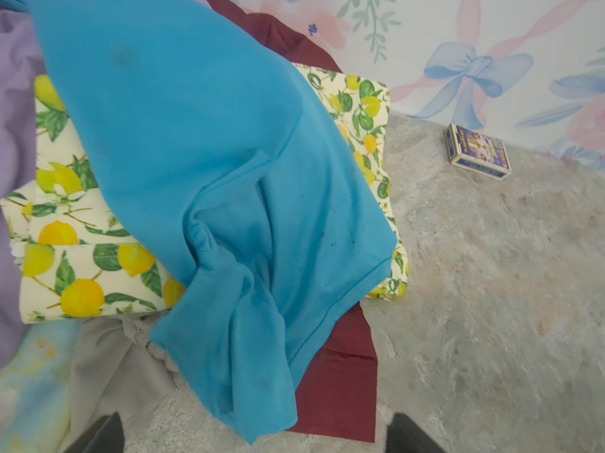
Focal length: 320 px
* **farther target (the spot at pixel <276, 337>, the spot at pixel <377, 188>):** spot at pixel <377, 188>
* **straight-line distance the spot at pixel <43, 50> to the spot at pixel <539, 182> (cm):** 65.1
* **farthest of the spot at pixel <49, 118> and the spot at pixel <539, 182>:** spot at pixel <539, 182>
* **measured depth of the spot at pixel <43, 50> (cm):** 17.6
* **depth to the spot at pixel <78, 126> (cm):** 16.7
* **the spot at pixel <261, 381> to the spot at pixel <377, 188> straight line (cm):** 25.6
